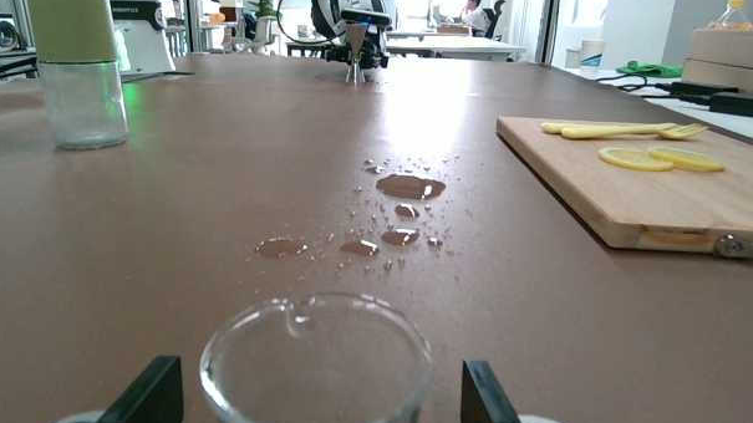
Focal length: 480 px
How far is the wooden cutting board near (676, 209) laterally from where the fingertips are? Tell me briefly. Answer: Roughly 21.5 centimeters to the right.
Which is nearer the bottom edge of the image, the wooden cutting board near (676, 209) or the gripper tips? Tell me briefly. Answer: The gripper tips are closer to the bottom edge than the wooden cutting board near (676, 209).
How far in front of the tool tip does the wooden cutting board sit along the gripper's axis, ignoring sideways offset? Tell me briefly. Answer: 14.3 centimeters.
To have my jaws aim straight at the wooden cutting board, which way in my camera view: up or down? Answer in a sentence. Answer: It's up.
